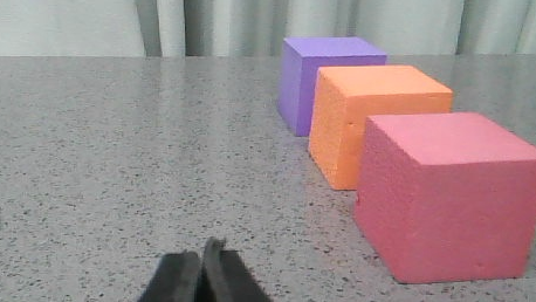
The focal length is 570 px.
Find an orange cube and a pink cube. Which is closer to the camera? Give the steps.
Orange cube: pixel (352, 94), depth ≈ 31.9 cm
Pink cube: pixel (451, 193), depth ≈ 23.9 cm
Comparison: 23.9 < 31.9
Answer: pink cube
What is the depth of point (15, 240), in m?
0.289
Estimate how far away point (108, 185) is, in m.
0.346
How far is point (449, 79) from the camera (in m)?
0.560
